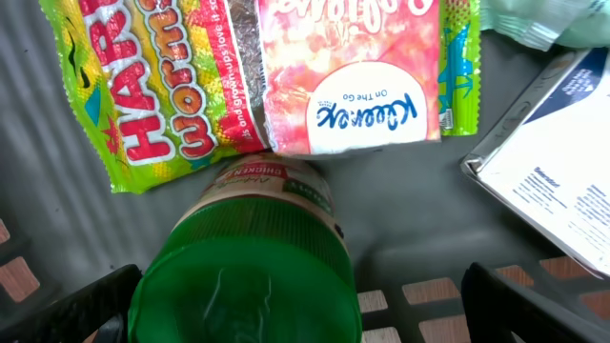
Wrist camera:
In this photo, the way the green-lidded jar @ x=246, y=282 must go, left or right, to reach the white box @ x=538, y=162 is right.
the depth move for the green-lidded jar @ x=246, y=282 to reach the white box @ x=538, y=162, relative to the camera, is farther
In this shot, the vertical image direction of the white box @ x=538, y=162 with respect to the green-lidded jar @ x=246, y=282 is up.
